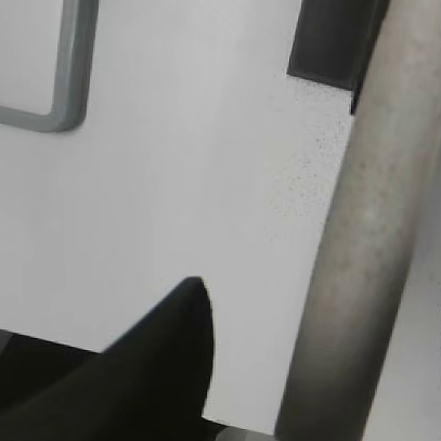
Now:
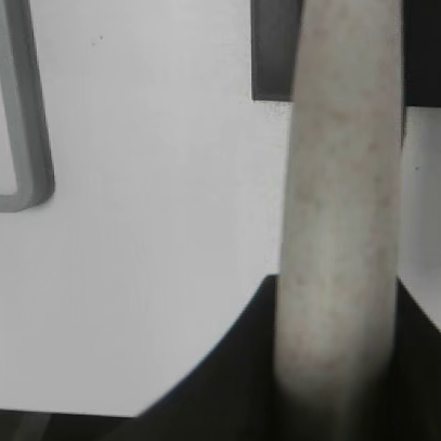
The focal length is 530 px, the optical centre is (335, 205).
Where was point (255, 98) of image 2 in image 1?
[289, 73]
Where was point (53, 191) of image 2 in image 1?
[83, 120]
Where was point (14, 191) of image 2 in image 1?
[47, 112]
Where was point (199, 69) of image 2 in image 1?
[245, 38]
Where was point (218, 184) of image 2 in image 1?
[237, 146]
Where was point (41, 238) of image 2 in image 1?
[60, 163]
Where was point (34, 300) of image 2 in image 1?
[37, 221]
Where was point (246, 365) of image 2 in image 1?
on the gripper
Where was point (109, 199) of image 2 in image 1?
[134, 139]
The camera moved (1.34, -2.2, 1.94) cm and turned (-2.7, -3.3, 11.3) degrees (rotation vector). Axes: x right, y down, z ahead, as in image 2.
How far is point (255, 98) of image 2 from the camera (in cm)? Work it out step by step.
Same point in image 1: (289, 73)
Lens distortion: small
Without the rotation = (289, 73) rotated by (2.7, 3.3, -11.3) degrees = (291, 56)
Shift in y = 56 - 98 = -42 px
Pixels from centre = 56 - 205 = -149 px
Depth = (focal length * move down - pixels from centre * move ahead) / shift = (530 * (-2.2) - (-149) * 1.94) / (-42) = (-1166 - (-289.06)) / (-42) = -876.94 / (-42) = 20.9 cm
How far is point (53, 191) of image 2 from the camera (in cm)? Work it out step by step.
Same point in image 1: (83, 120)
Lens distortion: small
Without the rotation = (83, 120) rotated by (2.7, 3.3, -11.3) degrees = (104, 144)
Shift in x = 104 - 53 = 51 px
Pixels from centre = 104 - 335 = -231 px
Depth = (focal length * move right - pixels from centre * move ahead) / shift = (530 * 1.34 - (-231) * 1.94) / 51 = (710.2 - (-448.14)) / 51 = 1158.34 / 51 = 22.7 cm
